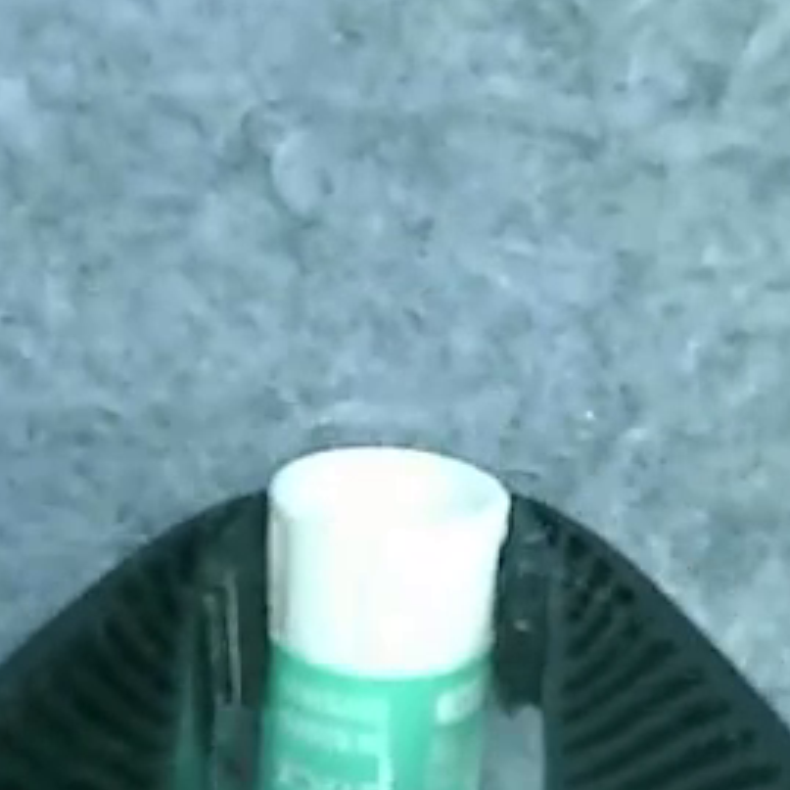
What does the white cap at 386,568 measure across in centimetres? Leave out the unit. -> 1.9
